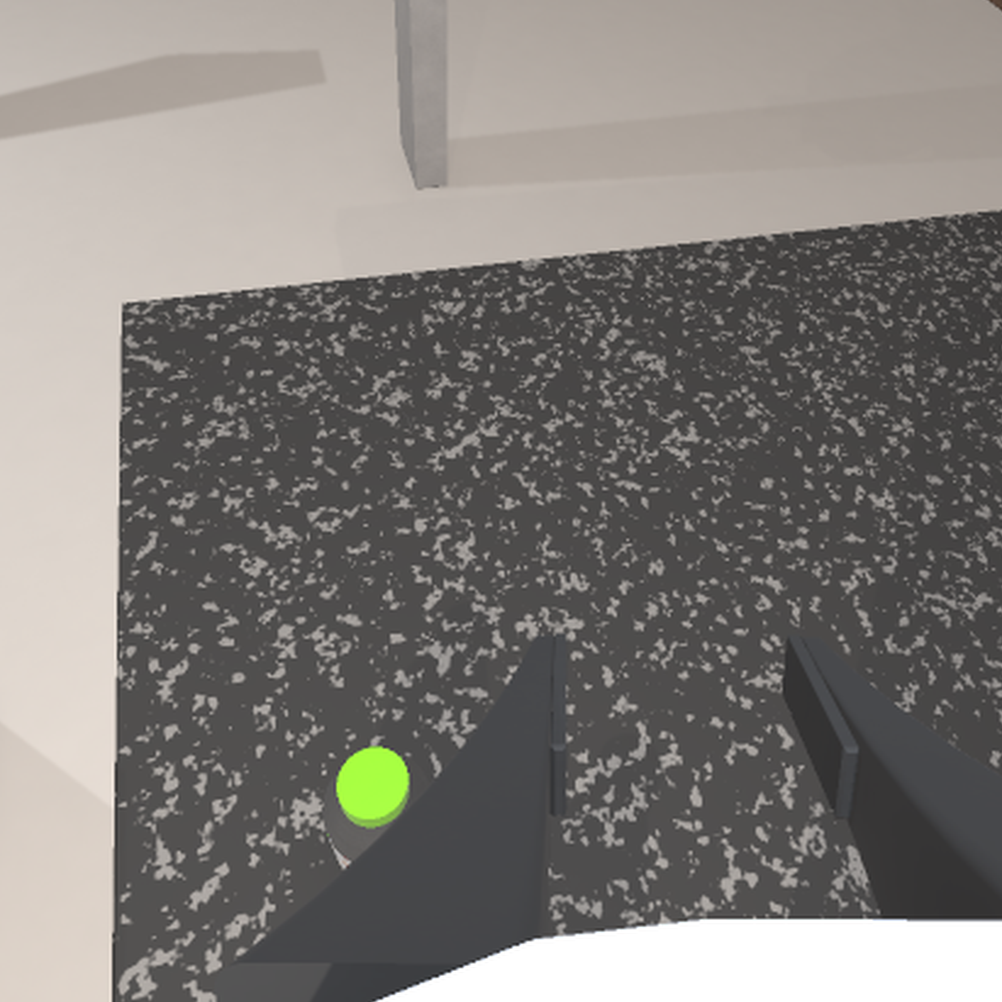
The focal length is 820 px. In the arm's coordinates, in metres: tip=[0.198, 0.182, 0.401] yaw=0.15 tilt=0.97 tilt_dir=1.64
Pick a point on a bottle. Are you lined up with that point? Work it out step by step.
Bottle: at (369, 798)
Spot straight below the gripper: (511, 976)
Error right in the image ≈ -0.070 m
Error up in the image ≈ 0.053 m
Image right, in the arm's axes = (cos(yaw), sin(yaw)) = (cos(0.15), sin(0.15)) = (0.989, 0.149)
Image up, in the arm's axes = (-sin(yaw), cos(yaw)) = (-0.149, 0.989)
Move = error right * image right + error up * image up = -0.070 * (0.989, 0.149) + 0.053 * (-0.149, 0.989) = (-0.077, 0.042) m
Target = tip + move = (0.198, 0.182) + (-0.077, 0.042) = (0.121, 0.224) m
Distance to move = sqrt((-0.077)^2 + 0.042^2) = 0.088 m
Lined up (within 0.02 m)? 0.088 >= 0.02, so no
